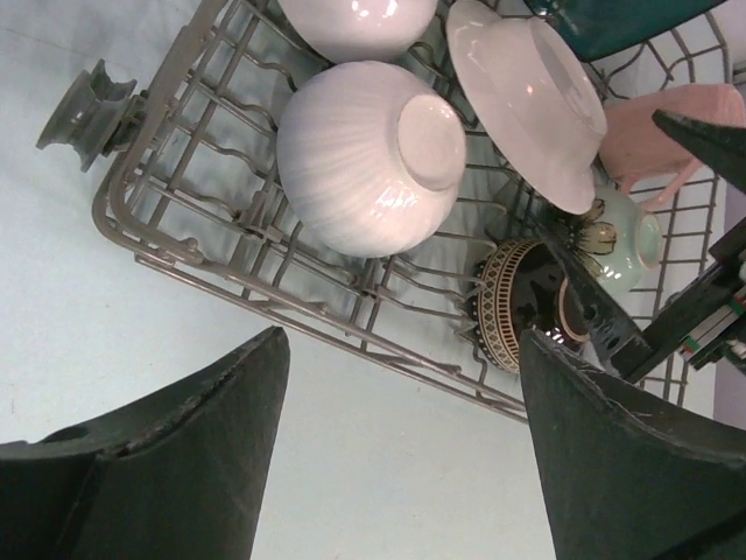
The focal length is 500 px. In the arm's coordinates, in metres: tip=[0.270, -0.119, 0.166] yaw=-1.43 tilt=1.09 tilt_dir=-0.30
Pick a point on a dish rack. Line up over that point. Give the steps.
Dish rack: pixel (189, 204)
Going straight down, the gripper lands at: (219, 324)
Offset right in the picture ≈ -0.022 m
Offset up in the picture ≈ 0.062 m
Picture right, in the arm's axes = (cos(yaw), sin(yaw)) = (cos(-1.43), sin(-1.43)) = (0.140, -0.990)
Picture up, in the arm's axes = (-sin(yaw), cos(yaw)) = (0.990, 0.140)
Move = offset right × picture right + offset up × picture up = -0.022 × (0.140, -0.990) + 0.062 × (0.990, 0.140) = (0.058, 0.030) m
Goal = tip + move = (0.270, -0.119) + (0.058, 0.030) = (0.328, -0.089) m
Length of the move = √(0.058² + 0.030²) = 0.065 m
Lined up already (within 0.02 m)? 0.065 ≥ 0.02, so no
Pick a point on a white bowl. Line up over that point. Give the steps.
White bowl: pixel (372, 139)
Going straight down, the gripper lands at: (219, 324)
Offset right in the picture ≈ 0.049 m
Offset up in the picture ≈ 0.094 m
Picture right, in the arm's axes = (cos(yaw), sin(yaw)) = (cos(-1.43), sin(-1.43)) = (0.140, -0.990)
Picture up, in the arm's axes = (-sin(yaw), cos(yaw)) = (0.990, 0.140)
Move = offset right × picture right + offset up × picture up = 0.049 × (0.140, -0.990) + 0.094 × (0.990, 0.140) = (0.100, -0.035) m
Goal = tip + move = (0.270, -0.119) + (0.100, -0.035) = (0.370, -0.154) m
Length of the move = √(0.100² + (-0.035)²) = 0.106 m
Lined up already (within 0.02 m)? 0.106 ≥ 0.02, so no
